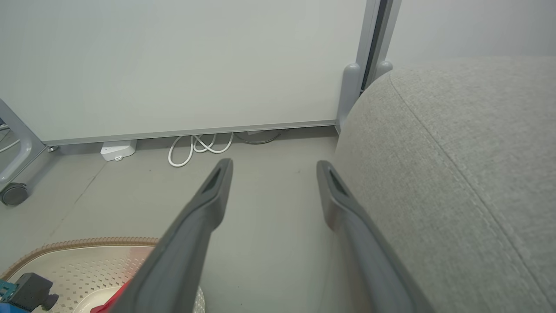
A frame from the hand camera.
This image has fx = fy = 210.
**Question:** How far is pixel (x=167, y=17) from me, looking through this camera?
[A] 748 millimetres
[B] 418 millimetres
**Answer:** B

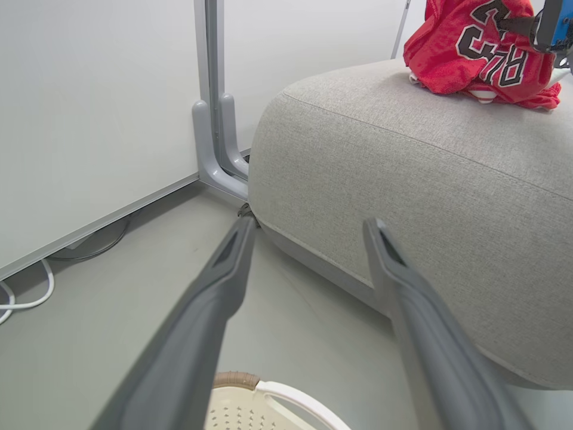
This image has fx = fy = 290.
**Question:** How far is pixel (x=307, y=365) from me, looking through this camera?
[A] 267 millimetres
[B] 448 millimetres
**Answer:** B

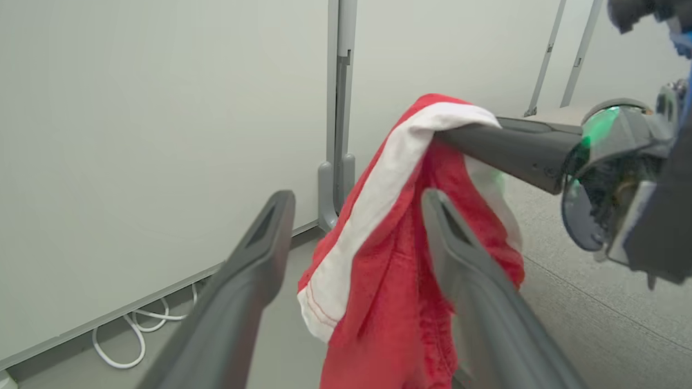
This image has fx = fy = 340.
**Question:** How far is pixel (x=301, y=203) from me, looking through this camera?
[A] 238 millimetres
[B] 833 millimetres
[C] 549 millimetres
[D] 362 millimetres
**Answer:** B

